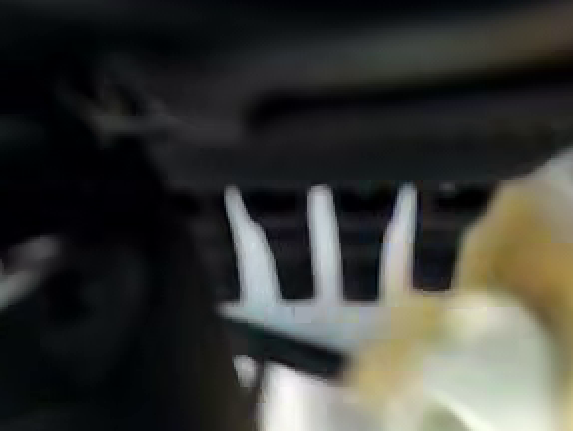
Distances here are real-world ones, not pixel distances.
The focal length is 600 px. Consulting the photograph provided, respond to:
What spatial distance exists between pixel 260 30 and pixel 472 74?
20 millimetres

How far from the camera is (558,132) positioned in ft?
0.212

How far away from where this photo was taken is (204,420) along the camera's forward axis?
0.218 feet

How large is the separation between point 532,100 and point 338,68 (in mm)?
20

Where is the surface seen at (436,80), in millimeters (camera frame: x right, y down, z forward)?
(14, -13, 58)

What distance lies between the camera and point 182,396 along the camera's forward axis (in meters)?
0.064

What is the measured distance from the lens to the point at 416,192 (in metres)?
0.122

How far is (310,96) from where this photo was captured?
0.195 feet

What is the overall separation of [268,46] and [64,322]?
1.17 inches

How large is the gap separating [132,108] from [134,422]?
0.030m

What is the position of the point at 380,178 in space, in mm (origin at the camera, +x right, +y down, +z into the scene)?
(12, -4, 74)

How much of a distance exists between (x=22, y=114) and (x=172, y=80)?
1.3 cm

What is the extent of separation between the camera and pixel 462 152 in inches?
2.70

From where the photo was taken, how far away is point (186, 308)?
0.217 feet

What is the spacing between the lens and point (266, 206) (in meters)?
0.119

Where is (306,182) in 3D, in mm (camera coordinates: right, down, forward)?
(3, -4, 75)

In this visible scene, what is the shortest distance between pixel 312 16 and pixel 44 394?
0.131ft

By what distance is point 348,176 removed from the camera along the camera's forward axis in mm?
75
